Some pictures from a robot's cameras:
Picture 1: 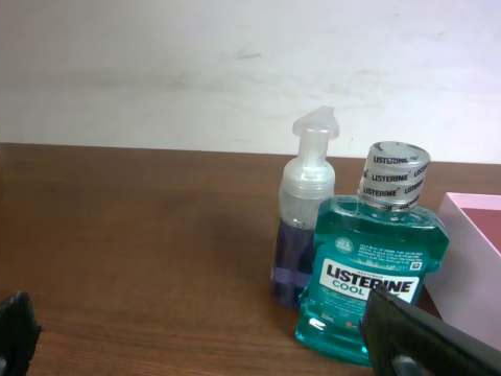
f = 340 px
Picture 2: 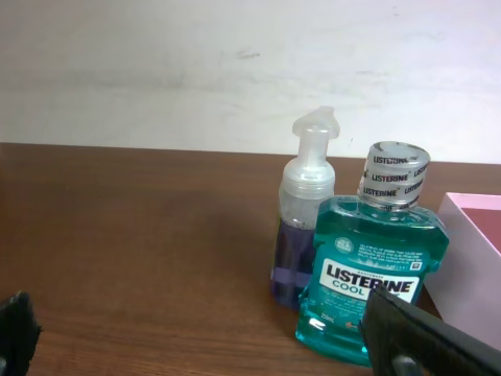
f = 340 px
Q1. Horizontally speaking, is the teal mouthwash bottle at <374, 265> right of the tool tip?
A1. yes

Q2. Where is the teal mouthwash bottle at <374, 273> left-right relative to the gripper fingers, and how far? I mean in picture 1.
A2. 11.2 centimetres to the right

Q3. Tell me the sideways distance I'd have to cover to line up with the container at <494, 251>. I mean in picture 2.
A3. 20.7 centimetres to the right

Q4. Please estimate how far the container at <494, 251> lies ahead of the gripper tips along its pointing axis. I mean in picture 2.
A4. 12.4 centimetres

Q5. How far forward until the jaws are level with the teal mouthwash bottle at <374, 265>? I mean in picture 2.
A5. 10.2 centimetres

